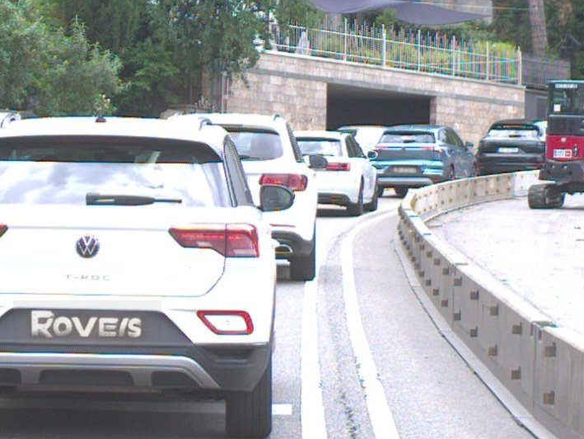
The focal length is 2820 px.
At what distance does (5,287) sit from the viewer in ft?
41.8

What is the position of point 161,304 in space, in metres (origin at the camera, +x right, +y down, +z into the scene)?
(-0.58, 0.38, 12.71)

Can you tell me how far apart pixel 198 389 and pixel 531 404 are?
144 inches

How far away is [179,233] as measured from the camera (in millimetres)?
12755

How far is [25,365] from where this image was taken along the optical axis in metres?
12.7

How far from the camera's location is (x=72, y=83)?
2568 inches

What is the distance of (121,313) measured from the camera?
12.7 metres

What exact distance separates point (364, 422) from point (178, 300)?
258cm

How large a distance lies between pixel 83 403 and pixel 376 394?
3.84 meters

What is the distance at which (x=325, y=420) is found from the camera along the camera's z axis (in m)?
15.0

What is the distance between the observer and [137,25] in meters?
67.6

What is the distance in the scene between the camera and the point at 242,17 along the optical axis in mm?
74205

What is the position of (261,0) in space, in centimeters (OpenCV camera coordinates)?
(-80, -569, 7378)

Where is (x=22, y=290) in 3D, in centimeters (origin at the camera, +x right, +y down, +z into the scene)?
(-122, 32, 1272)

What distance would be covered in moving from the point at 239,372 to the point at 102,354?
0.63 meters

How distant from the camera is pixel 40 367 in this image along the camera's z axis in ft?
41.5
